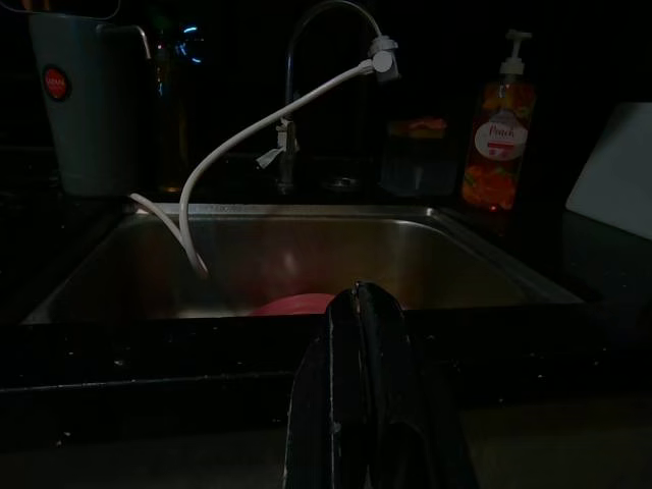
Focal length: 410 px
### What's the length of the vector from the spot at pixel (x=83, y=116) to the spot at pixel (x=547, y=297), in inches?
25.9 inches

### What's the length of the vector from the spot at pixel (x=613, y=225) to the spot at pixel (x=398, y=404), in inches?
28.5 inches

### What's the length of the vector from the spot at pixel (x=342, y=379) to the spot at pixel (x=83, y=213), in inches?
23.5 inches

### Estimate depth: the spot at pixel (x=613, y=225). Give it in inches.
25.2 inches

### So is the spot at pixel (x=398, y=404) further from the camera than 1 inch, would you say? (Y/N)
Y

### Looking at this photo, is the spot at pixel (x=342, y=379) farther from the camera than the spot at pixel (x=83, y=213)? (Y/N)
N

